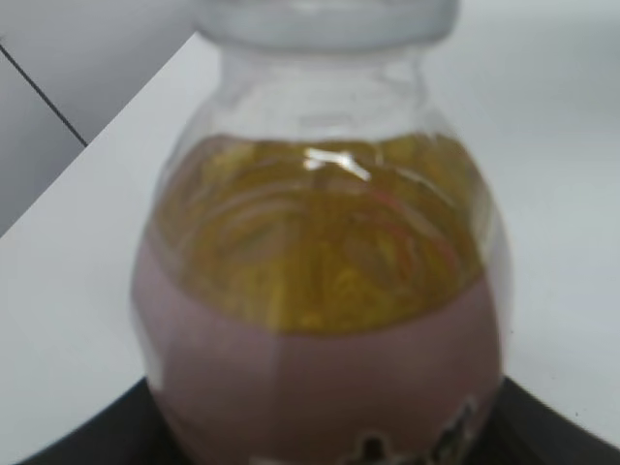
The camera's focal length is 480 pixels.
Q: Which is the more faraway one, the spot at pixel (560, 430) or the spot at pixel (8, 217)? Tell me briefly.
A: The spot at pixel (8, 217) is the more distant one.
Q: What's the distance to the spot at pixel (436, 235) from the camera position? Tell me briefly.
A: 293mm or so.
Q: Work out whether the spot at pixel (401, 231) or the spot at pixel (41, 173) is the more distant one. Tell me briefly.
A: It's the spot at pixel (41, 173).
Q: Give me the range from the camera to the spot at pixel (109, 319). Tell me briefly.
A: Looks like 325mm.
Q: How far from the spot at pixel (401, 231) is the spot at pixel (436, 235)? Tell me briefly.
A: Estimated: 21mm.
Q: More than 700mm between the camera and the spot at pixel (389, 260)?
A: no
